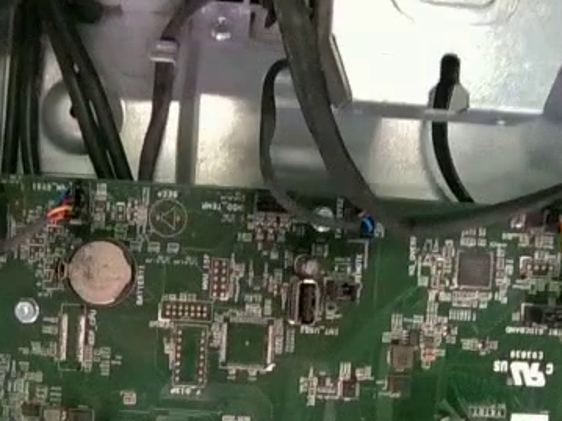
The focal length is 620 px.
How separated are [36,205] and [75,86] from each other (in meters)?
0.043

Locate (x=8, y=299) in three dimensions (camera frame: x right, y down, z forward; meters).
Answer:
(-0.088, 0.029, 0.191)

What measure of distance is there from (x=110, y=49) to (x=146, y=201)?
0.195 ft

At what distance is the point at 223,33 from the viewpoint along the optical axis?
0.718ft

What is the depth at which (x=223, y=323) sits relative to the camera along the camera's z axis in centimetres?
20.0

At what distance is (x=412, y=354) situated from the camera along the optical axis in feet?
0.680

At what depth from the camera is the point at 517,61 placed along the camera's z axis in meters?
0.131

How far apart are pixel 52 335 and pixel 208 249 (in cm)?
5.8

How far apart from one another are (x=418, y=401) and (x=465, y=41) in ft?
0.405

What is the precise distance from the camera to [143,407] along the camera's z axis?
0.194 metres

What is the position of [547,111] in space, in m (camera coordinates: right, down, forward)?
(0.094, -0.034, 0.235)

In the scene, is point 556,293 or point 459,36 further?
point 556,293

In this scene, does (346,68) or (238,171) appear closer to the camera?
(346,68)

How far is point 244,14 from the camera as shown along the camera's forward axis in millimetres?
219

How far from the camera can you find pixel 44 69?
21.3cm

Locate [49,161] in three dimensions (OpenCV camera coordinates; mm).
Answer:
(-81, -17, 212)

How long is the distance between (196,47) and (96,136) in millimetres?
47

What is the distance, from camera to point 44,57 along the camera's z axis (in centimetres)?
21.3

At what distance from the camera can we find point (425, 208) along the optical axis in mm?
210

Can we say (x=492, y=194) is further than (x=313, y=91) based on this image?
Yes

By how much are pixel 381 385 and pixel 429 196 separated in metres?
0.068

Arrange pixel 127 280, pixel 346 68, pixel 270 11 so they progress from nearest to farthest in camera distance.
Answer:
pixel 346 68
pixel 270 11
pixel 127 280

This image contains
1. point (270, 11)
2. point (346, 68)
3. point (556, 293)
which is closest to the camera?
point (346, 68)
